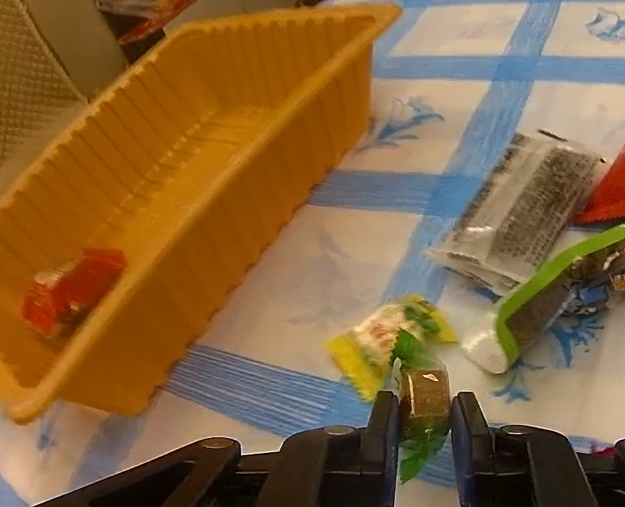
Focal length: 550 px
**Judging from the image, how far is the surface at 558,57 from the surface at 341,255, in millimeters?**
191mm

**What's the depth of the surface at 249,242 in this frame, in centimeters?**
26.9cm

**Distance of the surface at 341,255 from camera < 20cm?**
no

